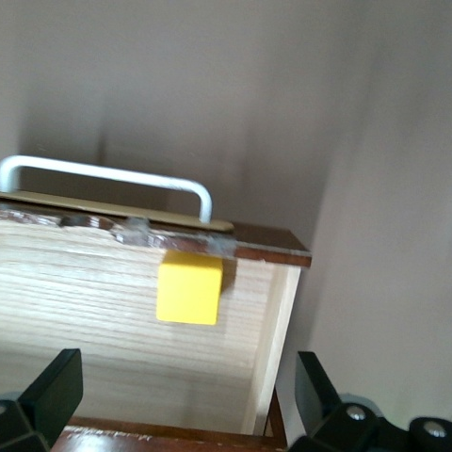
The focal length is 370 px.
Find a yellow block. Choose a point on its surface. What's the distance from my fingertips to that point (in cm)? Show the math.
Where the fingertips would meet: pixel (192, 360), depth ≈ 16.4 cm
Yellow block: pixel (189, 280), depth ≈ 28.3 cm
Forward = object depth - fingertip depth = 28.3 - 16.4 = 11.9 cm
Right of the fingertips ≈ -1.0 cm
Down from the fingertips ≈ -1.9 cm
Straight-line distance = √(forward² + right² + down²) = √(11.9² + (-1.0)² + (-1.9)²) = 12.1 cm
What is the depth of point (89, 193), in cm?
43.2
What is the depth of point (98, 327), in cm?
35.1
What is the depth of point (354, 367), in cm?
50.4
